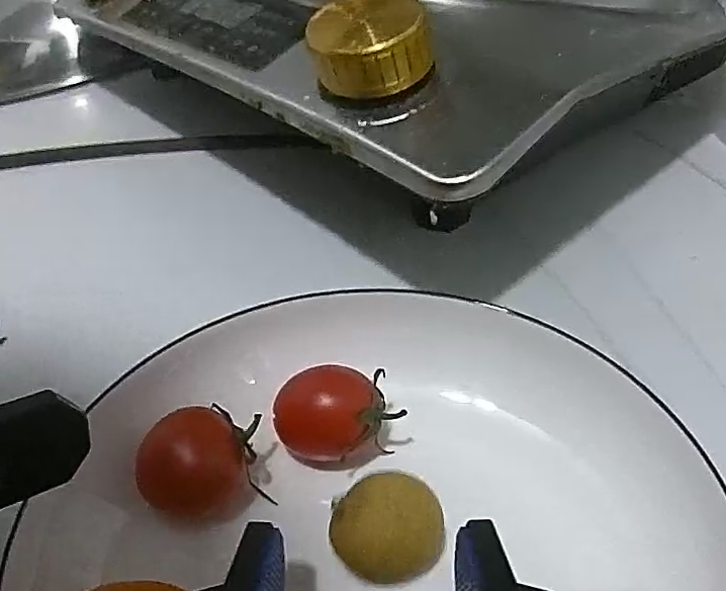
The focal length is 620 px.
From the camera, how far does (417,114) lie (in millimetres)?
184

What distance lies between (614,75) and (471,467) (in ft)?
0.456

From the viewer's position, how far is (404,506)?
0.134 meters

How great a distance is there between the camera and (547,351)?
0.166 meters

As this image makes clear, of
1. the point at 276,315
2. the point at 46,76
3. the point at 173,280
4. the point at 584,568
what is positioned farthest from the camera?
the point at 46,76

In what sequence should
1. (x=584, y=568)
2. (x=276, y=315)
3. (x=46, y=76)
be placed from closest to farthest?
(x=584, y=568) → (x=276, y=315) → (x=46, y=76)

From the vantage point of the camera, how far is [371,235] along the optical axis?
0.250m

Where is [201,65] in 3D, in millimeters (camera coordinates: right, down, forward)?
(-64, -94, 234)

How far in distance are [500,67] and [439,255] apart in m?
0.079

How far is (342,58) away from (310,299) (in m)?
0.072

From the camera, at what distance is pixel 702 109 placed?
36.1 centimetres

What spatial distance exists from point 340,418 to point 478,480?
4.3 centimetres

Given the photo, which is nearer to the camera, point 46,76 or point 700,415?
point 700,415

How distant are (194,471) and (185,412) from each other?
1.6 cm

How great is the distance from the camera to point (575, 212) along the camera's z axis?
26.5 cm

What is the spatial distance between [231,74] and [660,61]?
16.6 centimetres

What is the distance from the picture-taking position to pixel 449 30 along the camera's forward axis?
0.701 feet

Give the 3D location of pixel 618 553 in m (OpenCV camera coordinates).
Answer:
(0.065, 0.064, 0.139)

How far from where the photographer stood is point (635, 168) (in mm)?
298

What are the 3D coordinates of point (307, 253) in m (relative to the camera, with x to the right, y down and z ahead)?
(-0.021, -0.016, 0.242)

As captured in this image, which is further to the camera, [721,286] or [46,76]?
[46,76]

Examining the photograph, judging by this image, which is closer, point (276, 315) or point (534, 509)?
point (534, 509)

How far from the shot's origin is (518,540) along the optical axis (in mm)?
149
